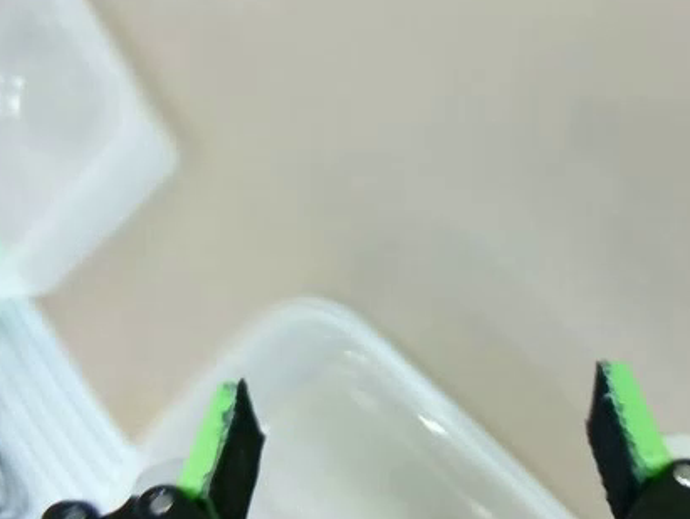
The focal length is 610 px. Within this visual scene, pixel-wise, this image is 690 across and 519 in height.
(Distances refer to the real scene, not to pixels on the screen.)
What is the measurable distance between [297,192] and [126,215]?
138mm

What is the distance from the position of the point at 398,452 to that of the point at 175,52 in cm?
34.2

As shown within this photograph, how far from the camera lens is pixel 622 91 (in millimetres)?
378

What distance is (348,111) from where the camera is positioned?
1.370 feet

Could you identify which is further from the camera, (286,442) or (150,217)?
(150,217)

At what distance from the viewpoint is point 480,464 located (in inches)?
14.53

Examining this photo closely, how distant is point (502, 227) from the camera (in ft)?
1.26

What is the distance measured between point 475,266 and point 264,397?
16.7cm

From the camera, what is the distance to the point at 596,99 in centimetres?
38.1

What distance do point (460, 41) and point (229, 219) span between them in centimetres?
20.7

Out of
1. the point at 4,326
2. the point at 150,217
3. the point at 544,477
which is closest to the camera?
the point at 544,477

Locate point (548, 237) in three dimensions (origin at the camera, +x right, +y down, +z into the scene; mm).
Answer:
(131, -14, 378)

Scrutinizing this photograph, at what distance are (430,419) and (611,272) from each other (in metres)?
0.15

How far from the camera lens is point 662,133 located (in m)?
0.37

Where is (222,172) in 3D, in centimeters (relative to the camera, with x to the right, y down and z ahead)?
(-8.9, -6.2, 43.2)

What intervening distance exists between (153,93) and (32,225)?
15.1cm

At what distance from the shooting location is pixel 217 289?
423 mm

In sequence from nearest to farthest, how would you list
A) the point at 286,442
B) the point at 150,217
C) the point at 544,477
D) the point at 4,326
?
1. the point at 544,477
2. the point at 286,442
3. the point at 150,217
4. the point at 4,326

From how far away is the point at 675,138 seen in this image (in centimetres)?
36.6

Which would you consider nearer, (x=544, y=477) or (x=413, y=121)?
(x=544, y=477)

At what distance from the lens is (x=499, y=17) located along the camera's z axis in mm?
403

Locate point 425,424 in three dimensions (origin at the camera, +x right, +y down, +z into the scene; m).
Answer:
(0.050, 0.106, 0.380)

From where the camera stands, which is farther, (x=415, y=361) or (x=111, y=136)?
(x=111, y=136)
